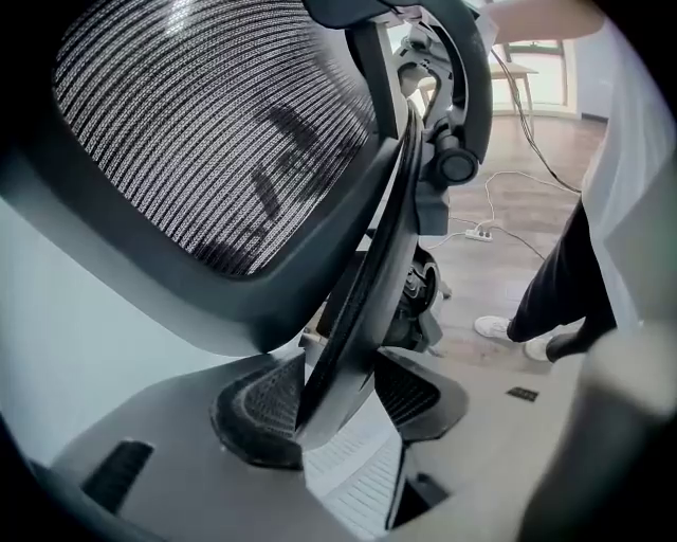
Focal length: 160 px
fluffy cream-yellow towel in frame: No
distance camera to the power strip at [479, 233]: 92.9 centimeters
